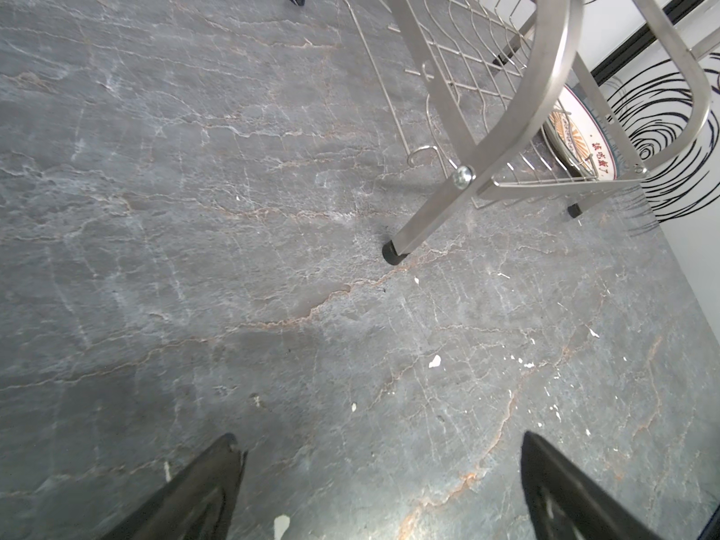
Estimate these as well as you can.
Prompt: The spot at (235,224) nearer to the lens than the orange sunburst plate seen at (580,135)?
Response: Yes

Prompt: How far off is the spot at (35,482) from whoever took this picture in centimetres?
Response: 10.9

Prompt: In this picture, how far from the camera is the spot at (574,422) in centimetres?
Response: 23.8

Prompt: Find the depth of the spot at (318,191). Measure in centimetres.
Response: 20.5

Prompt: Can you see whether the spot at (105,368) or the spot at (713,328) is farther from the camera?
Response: spot at (713,328)

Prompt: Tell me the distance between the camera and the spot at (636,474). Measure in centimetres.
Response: 25.0

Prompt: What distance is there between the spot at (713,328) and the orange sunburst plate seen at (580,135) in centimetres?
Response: 43.7

